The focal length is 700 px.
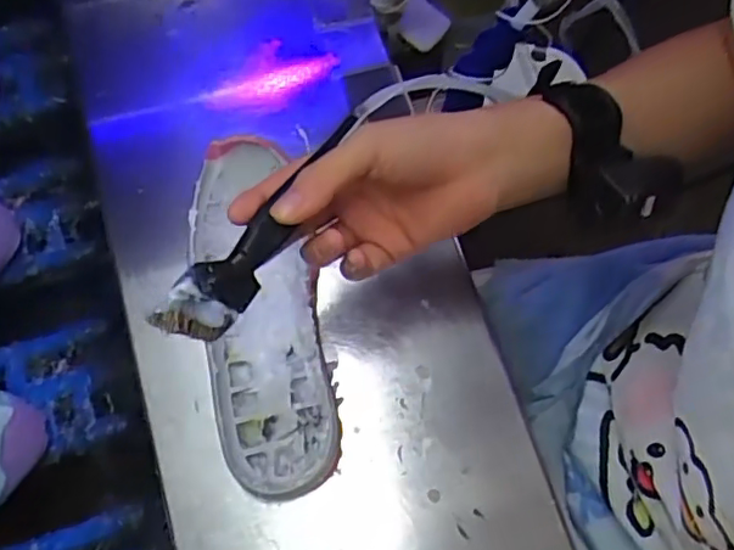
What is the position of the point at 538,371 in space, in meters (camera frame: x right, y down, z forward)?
(0.142, 0.080, 0.575)

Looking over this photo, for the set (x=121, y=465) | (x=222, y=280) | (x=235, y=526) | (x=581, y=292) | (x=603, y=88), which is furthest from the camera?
(x=121, y=465)

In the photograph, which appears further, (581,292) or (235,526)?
(581,292)

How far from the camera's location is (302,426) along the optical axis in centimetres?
44.4

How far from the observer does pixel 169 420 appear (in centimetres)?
46.9

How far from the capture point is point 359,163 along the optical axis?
0.33 meters

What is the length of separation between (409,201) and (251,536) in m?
0.24

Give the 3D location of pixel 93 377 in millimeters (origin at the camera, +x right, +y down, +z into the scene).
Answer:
(-200, 75, 508)

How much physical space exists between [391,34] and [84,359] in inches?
14.52

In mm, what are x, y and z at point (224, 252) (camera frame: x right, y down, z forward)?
(-102, -16, 500)

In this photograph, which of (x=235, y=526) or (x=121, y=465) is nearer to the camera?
(x=235, y=526)

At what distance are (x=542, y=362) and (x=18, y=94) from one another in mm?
488

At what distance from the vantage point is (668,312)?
1.576ft

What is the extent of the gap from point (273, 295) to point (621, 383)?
25.0cm

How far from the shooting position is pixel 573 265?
2.015ft

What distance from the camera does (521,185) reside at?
0.36m

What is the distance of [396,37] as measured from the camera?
613 mm

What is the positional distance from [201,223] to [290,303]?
90mm

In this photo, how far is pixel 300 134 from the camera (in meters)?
0.53

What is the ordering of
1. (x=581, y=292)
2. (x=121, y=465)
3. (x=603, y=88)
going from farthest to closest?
(x=121, y=465) → (x=581, y=292) → (x=603, y=88)

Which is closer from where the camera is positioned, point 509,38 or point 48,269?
point 509,38

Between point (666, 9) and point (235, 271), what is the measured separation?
0.66 metres

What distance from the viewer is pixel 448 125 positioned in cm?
34.9
